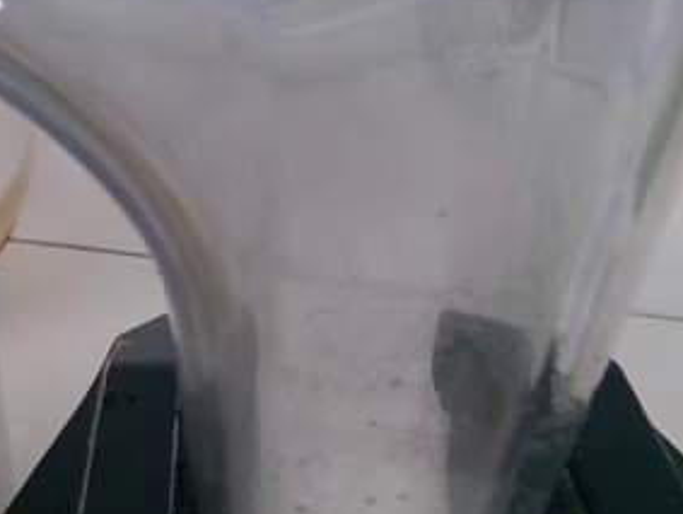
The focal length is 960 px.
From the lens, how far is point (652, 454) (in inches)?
2.89

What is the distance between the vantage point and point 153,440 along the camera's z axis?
0.067m

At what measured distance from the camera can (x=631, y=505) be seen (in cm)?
6.9

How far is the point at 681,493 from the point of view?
7.1cm
